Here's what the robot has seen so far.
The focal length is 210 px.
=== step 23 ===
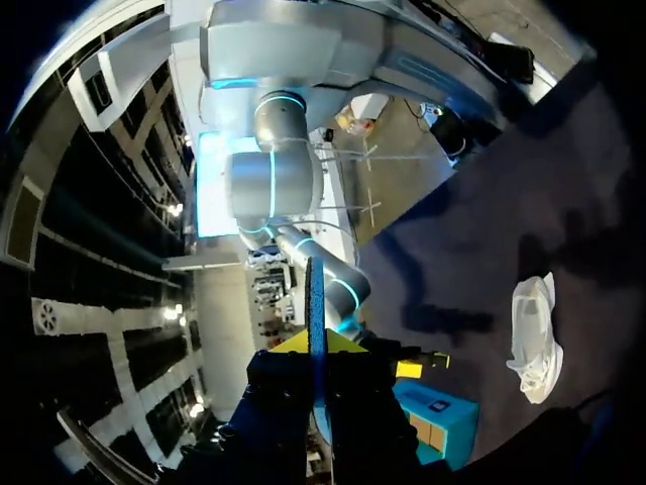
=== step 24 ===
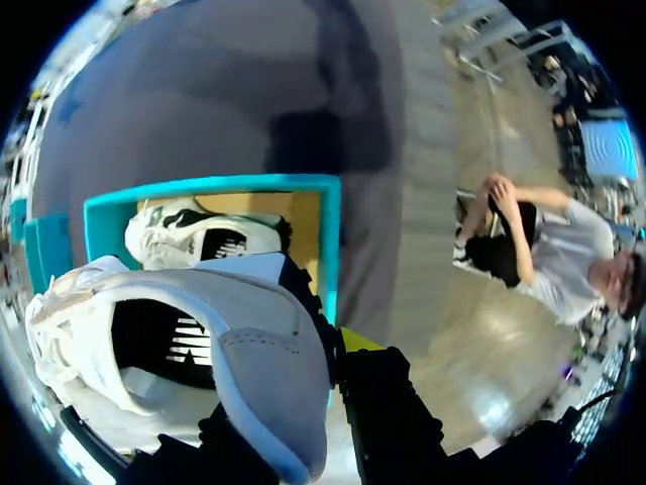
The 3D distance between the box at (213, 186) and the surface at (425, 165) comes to 32 centimetres.
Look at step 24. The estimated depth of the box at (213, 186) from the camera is 17 centimetres.
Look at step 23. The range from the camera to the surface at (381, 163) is 202 centimetres.
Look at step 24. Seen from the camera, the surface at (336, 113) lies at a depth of 29 centimetres.
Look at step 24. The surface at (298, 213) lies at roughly 31 centimetres from the camera.
